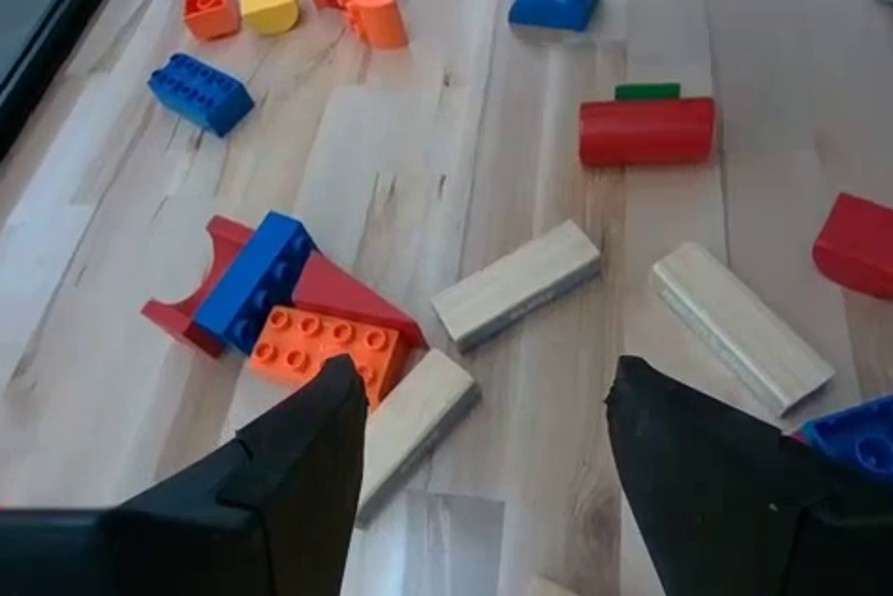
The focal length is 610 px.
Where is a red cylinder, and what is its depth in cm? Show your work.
Location: (638, 130)
Edges: (579, 135), (714, 129)
Size in the image = sqrt((714 - 579)^2 + (135 - 129)^2) = 135 px
Actual size: about 6.1 cm
Distance = focal length * actual size / size in the image = 610 * 6.1 / 135 = 27.6 cm
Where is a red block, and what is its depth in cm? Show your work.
Location: (877, 243)
Edges: (861, 290), (889, 208)
Size in the image = sqrt((889 - 861)^2 + (290 - 208)^2) = 87 px
Actual size: about 3.5 cm
Distance = focal length * actual size / size in the image = 610 * 3.5 / 87 = 24.5 cm
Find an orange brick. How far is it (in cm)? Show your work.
Location: (211, 4)
Edges: (183, 17), (238, 5)
Size in the image = sqrt((238 - 183)^2 + (17 - 5)^2) = 56 px
Actual size: about 3.8 cm
Distance = focal length * actual size / size in the image = 610 * 3.8 / 56 = 41.4 cm
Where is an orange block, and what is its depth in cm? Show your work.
Location: (303, 337)
Edges: (262, 333), (399, 374)
Size in the image = sqrt((399 - 262)^2 + (374 - 333)^2) = 143 px
Actual size: about 6.6 cm
Distance = focal length * actual size / size in the image = 610 * 6.6 / 143 = 28.2 cm
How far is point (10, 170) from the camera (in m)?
0.407
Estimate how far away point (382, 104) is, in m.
0.365
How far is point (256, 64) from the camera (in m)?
0.409
